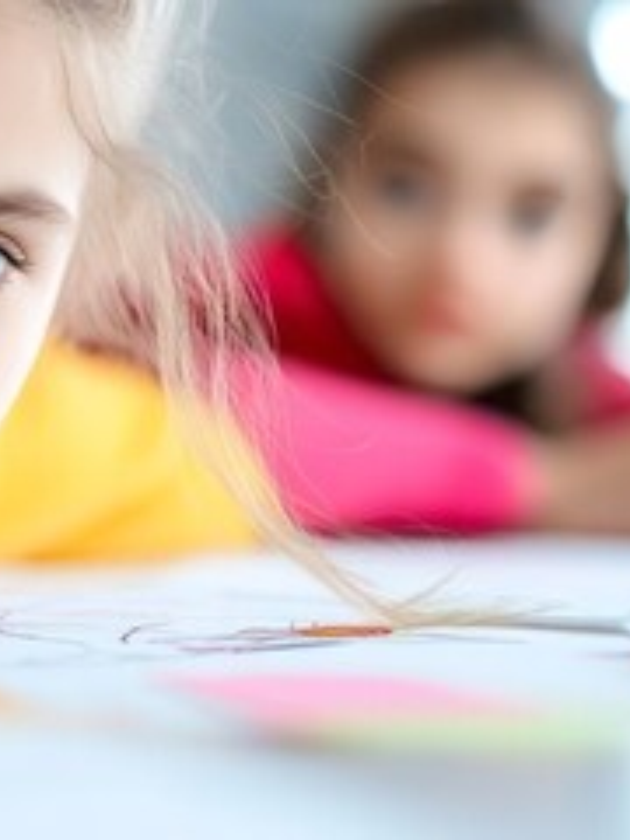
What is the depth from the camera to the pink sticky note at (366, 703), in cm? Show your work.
Opposite edges: (206, 699), (499, 701)
True span parallel to the image plane ≈ 5.2 cm
Span in pixels = √((499 - 206)² + (701 - 699)²) = 293 px
Focal length ≈ 2140 px
Depth = focal length · true span / span in pixels = 2140 · 5.2 / 293 = 38.0 cm
